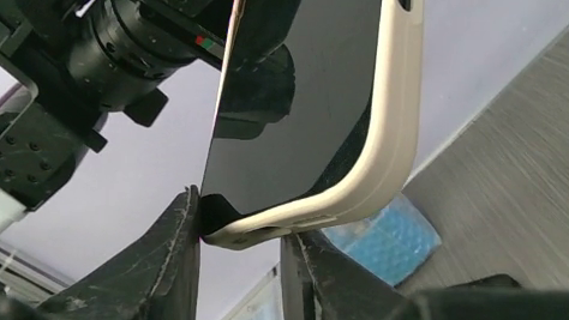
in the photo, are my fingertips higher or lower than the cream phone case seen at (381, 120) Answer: lower
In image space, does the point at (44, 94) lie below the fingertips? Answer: no
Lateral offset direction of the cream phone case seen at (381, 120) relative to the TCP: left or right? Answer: right
